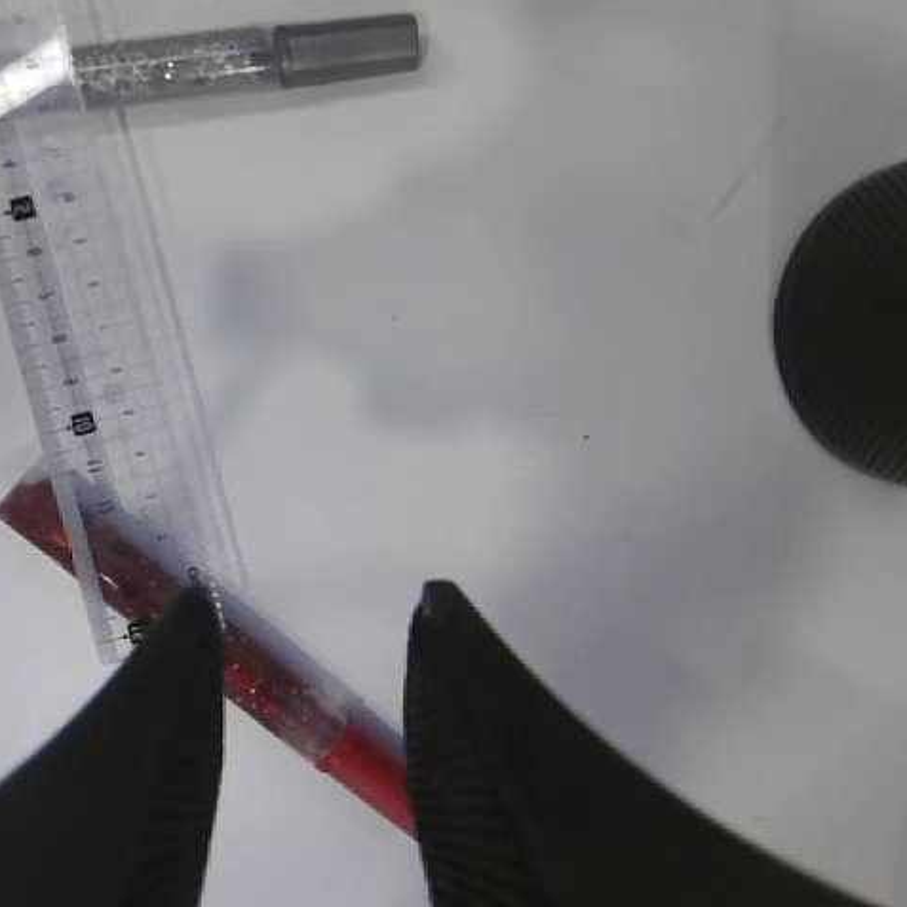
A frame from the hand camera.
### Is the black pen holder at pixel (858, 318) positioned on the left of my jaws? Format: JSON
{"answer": false}

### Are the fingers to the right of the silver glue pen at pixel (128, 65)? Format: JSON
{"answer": true}

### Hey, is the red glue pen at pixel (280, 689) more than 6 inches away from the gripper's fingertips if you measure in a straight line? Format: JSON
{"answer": false}

